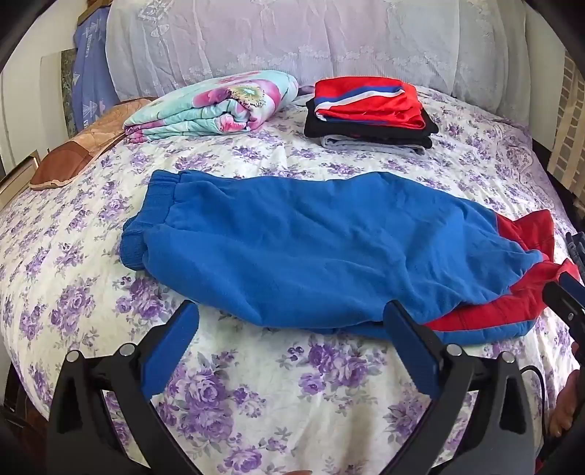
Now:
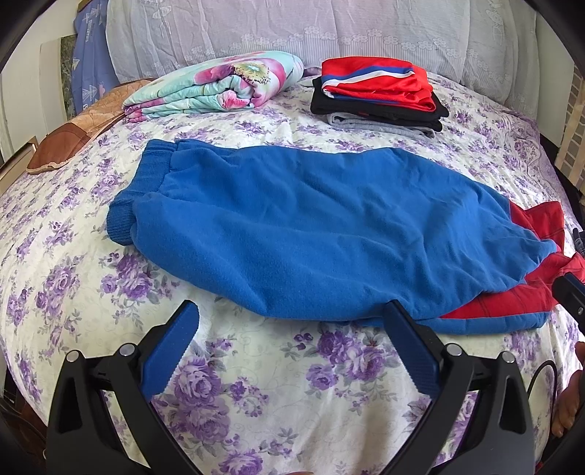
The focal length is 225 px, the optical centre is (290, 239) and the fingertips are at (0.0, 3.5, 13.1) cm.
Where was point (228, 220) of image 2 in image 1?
[228, 247]
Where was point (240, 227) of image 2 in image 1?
[239, 253]
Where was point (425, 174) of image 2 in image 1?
[410, 196]
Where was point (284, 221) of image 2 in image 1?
[278, 247]
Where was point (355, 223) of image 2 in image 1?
[343, 246]
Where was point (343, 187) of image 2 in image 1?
[332, 214]
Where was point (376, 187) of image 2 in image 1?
[363, 212]
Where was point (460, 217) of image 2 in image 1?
[443, 236]
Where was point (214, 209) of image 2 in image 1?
[215, 237]
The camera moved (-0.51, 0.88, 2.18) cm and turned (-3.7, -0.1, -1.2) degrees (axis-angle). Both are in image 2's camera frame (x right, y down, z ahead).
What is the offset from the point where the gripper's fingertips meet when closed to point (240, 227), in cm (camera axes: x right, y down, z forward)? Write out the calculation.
Match in image 1: (239, 253)
Lens distortion: too large to triangulate
Depth by eye ≈ 13.7 cm
Right of the camera = (x − centre x) × depth ÷ focal length = (240 − 290) × 13.7 ÷ 225 = -3.0 cm
Down from the camera = (y − centre y) × depth ÷ focal length = (227 − 239) × 13.7 ÷ 225 = -0.7 cm
From the fingertips = (right, down, depth) − fingertips = (-3.0, -0.7, 13.7) − (0.0, 3.5, 13.1) = (-3.0, -4.2, 0.6) cm
If I closed now, would that point be between the fingertips? no
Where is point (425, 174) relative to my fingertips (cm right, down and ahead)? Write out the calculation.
Match in image 1: (410, 196)
Lens distortion: too large to triangulate
Depth by eye ≈ 20.9 cm
Right of the camera ≈ 14.9 cm
Down from the camera ≈ -7.2 cm
From the fingertips = (right, down, depth) − fingertips = (14.9, -7.2, 20.9) − (0.0, 3.5, 13.1) = (14.9, -10.7, 7.8) cm
If I closed now, would that point be between the fingertips? no
